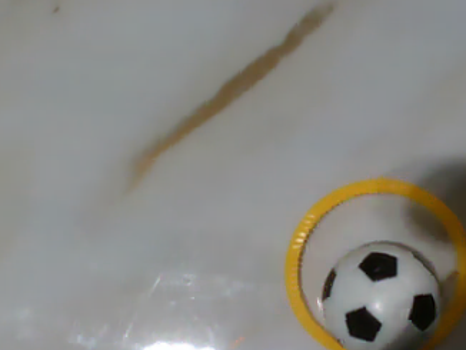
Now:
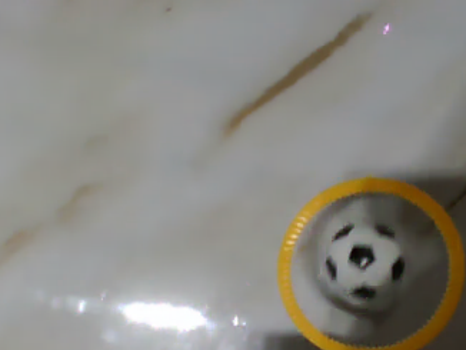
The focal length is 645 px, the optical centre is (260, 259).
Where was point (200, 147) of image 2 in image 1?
[100, 197]
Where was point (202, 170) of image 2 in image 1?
[102, 228]
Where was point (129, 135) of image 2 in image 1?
[3, 181]
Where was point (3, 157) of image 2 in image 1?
out of view
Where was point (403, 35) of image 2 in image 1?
[378, 34]
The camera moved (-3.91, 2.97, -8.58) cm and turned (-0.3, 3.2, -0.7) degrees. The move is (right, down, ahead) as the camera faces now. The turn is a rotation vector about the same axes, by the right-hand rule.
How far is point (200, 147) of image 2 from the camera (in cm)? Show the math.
Same point in image 1: (100, 197)
Lens distortion: small
Corrected for the turn = (100, 197) rotated by (0.3, -3.2, 0.7) degrees = (62, 190)
Disparity in x = 62 - 200 = -138 px
Pixels from centre = 62 - 260 = -198 px
Depth = (focal length * move right - pixels from centre * move ahead) / disparity = (645 * (-3.91) - (-198) * (-8.58)) / (-138) = (-2521.95 - 1698.84) / (-138) = -4220.79 / (-138) = 30.6 cm
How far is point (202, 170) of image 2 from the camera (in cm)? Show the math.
Same point in image 1: (102, 228)
Lens distortion: small
Corrected for the turn = (102, 228) rotated by (0.3, -3.2, 0.7) degrees = (64, 222)
Disparity in x = 64 - 202 = -138 px
Pixels from centre = 64 - 260 = -196 px
Depth = (focal length * move right - pixels from centre * move ahead) / disparity = (645 * (-3.91) - (-196) * (-8.58)) / (-138) = (-2521.95 - 1681.68) / (-138) = -4203.63 / (-138) = 30.5 cm
